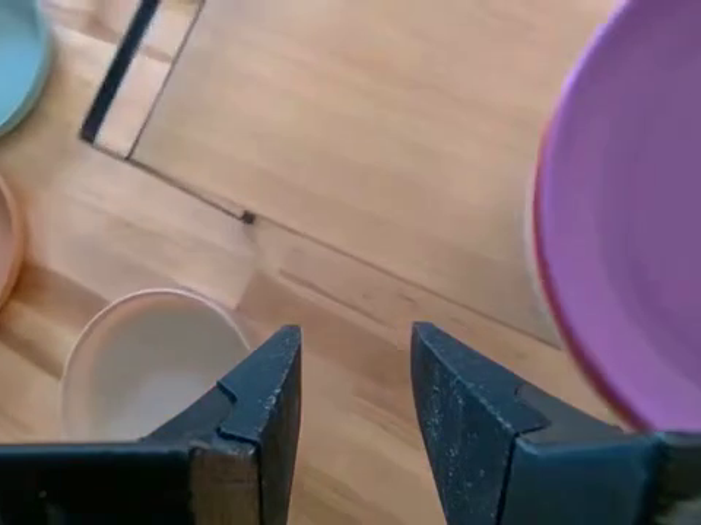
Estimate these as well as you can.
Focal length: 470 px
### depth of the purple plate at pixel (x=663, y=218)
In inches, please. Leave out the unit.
6.6

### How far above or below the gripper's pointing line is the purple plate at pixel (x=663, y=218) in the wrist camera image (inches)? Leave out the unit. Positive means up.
+0.5

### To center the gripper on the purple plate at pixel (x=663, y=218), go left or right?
right

